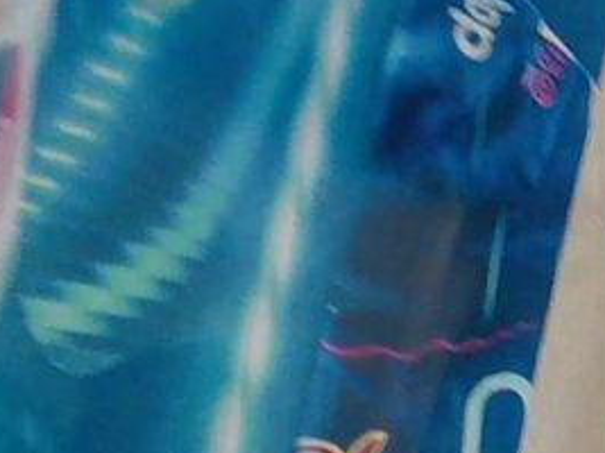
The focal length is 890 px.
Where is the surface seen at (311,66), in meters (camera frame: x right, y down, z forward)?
(0.002, -0.027, 0.160)

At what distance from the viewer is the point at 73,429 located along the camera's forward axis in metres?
0.14

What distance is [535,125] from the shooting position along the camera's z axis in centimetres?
18.2

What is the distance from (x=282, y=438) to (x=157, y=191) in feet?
0.16

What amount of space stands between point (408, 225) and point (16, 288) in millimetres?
70

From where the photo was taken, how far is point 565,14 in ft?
0.61

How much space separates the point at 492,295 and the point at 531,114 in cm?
3.8

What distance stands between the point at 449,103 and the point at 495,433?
0.220 ft

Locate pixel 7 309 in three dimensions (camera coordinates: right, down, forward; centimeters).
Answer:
(-4.4, 1.3, 13.8)

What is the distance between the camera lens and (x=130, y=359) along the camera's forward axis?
0.15 meters

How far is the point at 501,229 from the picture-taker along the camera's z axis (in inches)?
7.00

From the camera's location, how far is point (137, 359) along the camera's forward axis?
146 mm

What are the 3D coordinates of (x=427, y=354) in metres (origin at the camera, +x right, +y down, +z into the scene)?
(0.024, 0.025, 0.170)

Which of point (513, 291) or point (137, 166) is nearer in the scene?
point (137, 166)

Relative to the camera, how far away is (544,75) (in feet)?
0.60

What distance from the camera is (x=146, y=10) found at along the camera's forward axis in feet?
0.49

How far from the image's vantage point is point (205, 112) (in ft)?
0.50

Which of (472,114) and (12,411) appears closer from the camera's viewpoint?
(12,411)

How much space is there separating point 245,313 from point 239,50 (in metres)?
0.04

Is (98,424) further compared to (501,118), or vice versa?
(501,118)

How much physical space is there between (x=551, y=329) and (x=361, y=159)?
0.193 ft
